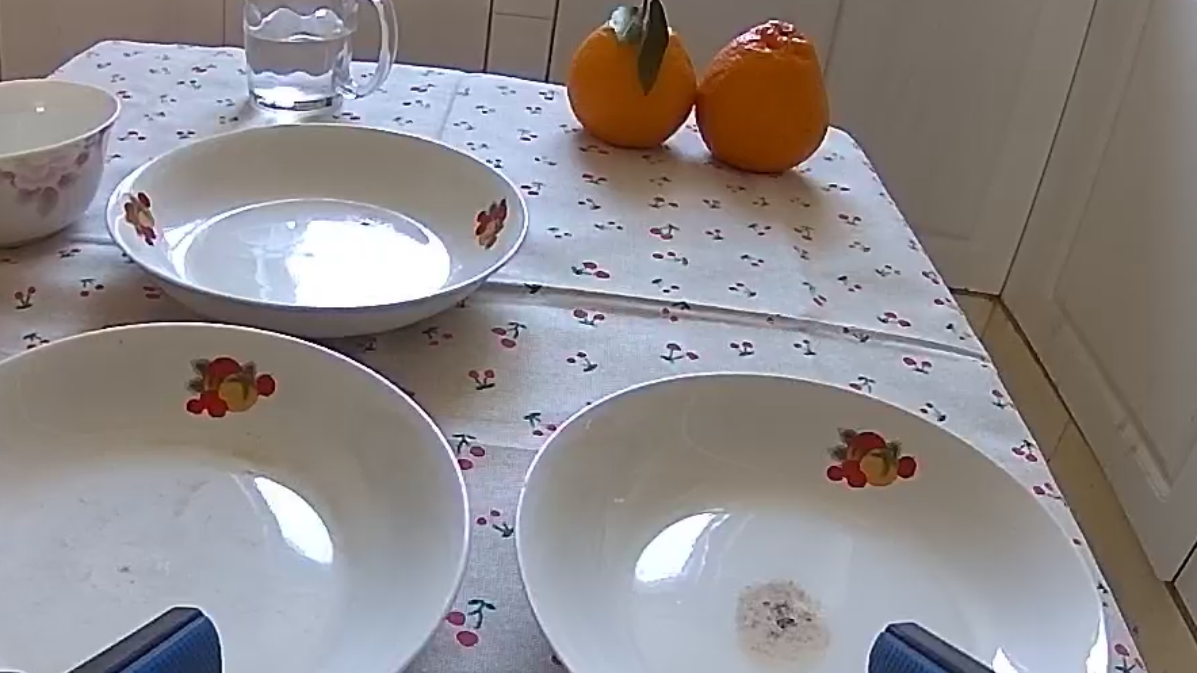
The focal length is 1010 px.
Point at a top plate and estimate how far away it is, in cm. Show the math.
Pixel: (314, 229)
Edge pixels: (111, 230), (524, 230)
Span in the image = 524 − 111 = 413 px
Real span ≈ 17.4 cm
Depth = focal length × real span ÷ span in the image = 1010 × 17.4 ÷ 413 = 42.6 cm
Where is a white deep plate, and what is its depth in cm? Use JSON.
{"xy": [75, 492], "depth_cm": 29.0}
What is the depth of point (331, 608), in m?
0.27
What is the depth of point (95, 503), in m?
0.29
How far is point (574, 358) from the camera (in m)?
0.40
